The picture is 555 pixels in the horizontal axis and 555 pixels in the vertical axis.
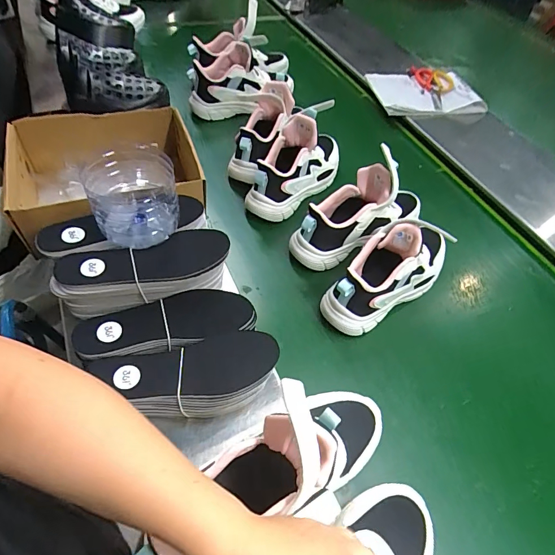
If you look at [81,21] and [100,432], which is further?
[81,21]

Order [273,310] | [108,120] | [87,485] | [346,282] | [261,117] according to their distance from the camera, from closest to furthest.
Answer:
[87,485] → [346,282] → [273,310] → [108,120] → [261,117]

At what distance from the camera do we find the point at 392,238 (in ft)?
1.831

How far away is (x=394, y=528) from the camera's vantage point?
1.193ft

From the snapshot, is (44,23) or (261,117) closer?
(261,117)

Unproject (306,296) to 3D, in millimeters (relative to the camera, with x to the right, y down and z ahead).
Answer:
(45, 31, 604)

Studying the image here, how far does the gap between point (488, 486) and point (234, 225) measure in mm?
549

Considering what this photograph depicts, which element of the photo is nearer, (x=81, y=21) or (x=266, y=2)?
(x=81, y=21)

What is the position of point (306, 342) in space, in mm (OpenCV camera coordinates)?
(42, 96, 564)

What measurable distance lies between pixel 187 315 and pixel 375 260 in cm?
30.4

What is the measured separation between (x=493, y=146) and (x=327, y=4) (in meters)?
0.841

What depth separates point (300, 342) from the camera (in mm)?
564

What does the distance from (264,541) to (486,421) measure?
0.392 metres

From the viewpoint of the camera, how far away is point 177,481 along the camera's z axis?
244mm

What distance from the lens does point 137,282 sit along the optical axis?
18.30 inches

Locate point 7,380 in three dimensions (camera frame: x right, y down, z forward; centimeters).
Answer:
(-16.1, 6.2, 22.8)

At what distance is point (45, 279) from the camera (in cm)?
105.4

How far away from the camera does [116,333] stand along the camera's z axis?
0.457 meters

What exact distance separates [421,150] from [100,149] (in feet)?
2.285

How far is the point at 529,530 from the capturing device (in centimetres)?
43.6

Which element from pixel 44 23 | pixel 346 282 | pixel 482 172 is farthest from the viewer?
pixel 44 23

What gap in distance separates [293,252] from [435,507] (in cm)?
40.0

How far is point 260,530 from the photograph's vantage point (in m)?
0.250
